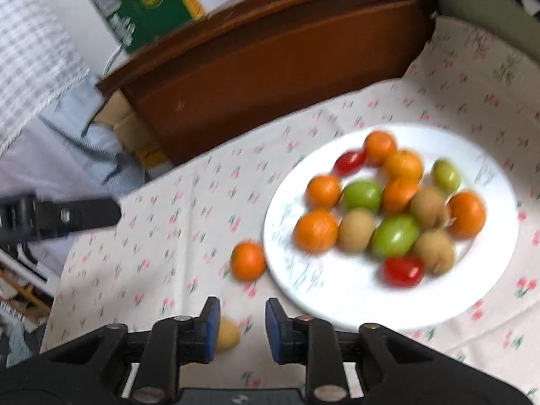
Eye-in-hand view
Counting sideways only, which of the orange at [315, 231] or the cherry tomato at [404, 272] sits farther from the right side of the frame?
The orange.
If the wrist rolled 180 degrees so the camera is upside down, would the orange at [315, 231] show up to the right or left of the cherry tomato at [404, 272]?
Right.
